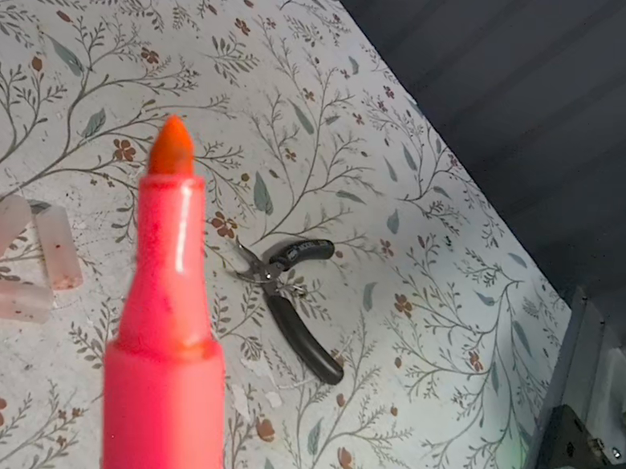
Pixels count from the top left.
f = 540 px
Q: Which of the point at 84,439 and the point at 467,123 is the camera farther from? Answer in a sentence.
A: Depth comparison of the point at 84,439 and the point at 467,123: the farther is the point at 467,123.
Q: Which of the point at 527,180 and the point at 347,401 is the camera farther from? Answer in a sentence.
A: Depth comparison of the point at 527,180 and the point at 347,401: the farther is the point at 527,180.
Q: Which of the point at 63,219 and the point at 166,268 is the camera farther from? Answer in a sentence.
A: Depth comparison of the point at 63,219 and the point at 166,268: the farther is the point at 63,219.
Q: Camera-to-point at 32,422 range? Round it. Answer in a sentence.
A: The z-distance from the camera to the point at 32,422 is 19 centimetres.
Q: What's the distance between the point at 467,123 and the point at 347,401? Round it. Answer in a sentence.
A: From the point at 467,123 to the point at 347,401 it is 42 centimetres.
